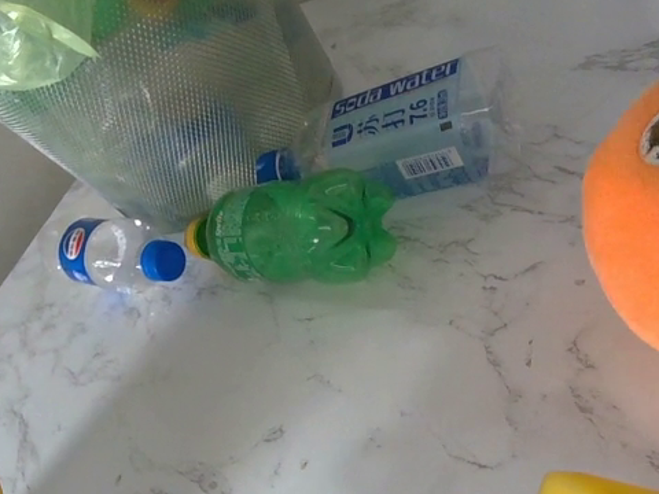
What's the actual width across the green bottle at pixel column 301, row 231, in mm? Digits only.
54
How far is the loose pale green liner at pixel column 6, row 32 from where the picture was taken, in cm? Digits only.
26.7
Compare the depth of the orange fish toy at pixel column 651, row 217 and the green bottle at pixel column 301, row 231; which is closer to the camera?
orange fish toy
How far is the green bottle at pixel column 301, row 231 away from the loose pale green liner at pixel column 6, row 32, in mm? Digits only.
178
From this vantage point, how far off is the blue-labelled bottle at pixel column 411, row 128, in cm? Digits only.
27.9
